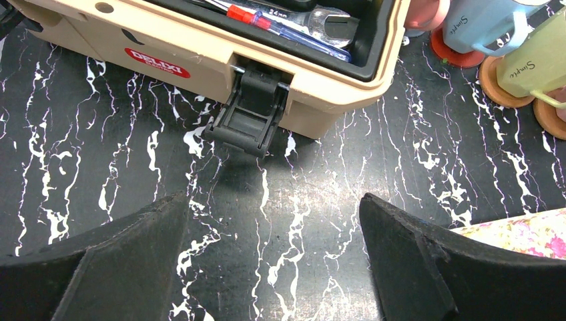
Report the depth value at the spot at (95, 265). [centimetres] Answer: Roughly 7.3 cm.
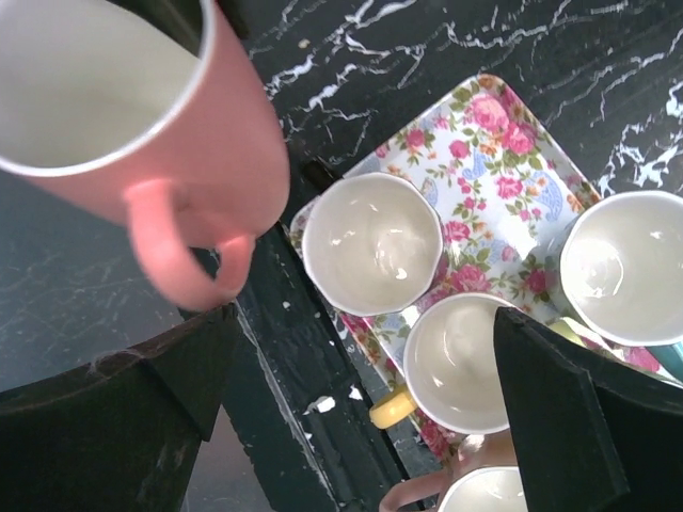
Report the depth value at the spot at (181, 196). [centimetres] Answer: Roughly 14.8 cm.
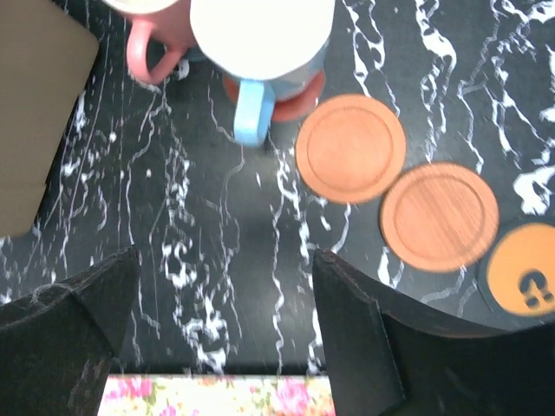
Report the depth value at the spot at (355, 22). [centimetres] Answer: Roughly 31.7 cm.
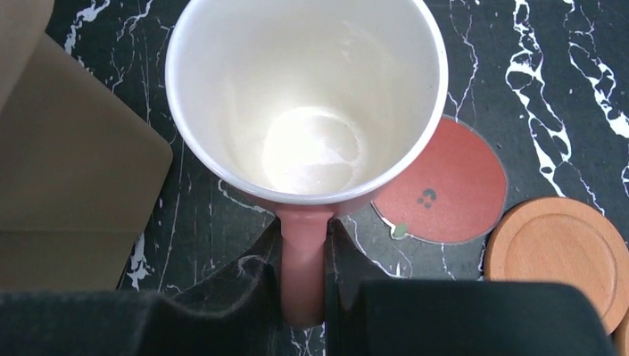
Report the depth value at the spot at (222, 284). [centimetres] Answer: Roughly 8.3 cm.
